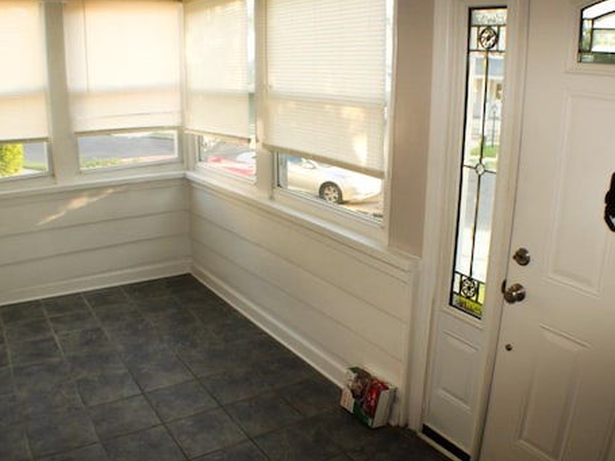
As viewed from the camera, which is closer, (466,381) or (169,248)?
(466,381)

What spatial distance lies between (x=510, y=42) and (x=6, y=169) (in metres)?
3.84

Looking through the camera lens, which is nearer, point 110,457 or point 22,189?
point 110,457

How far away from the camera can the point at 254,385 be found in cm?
363

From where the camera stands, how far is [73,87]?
4.77 metres

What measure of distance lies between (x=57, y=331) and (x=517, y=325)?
10.3 ft

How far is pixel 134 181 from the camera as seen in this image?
5126 millimetres

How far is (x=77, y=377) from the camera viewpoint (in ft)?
12.2

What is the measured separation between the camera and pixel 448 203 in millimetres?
2791

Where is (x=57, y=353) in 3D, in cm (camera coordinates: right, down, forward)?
(-159, 78, 403)

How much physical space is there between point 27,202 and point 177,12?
1.87 m

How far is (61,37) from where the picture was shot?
15.3 ft

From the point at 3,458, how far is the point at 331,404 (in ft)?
5.35

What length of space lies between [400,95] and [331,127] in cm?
58

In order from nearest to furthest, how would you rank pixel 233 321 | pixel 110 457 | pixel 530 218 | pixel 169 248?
pixel 530 218
pixel 110 457
pixel 233 321
pixel 169 248

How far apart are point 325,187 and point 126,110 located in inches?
82.5

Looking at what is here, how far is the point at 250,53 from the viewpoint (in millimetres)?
4143

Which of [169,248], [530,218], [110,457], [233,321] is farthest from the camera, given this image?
[169,248]

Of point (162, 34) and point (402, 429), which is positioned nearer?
point (402, 429)

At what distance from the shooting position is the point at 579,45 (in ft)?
7.19

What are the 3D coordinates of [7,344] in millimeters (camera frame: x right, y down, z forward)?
(-1959, 742, 4148)

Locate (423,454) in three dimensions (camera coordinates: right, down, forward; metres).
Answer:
(0.56, 1.08, 2.99)

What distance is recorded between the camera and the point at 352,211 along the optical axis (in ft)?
11.6
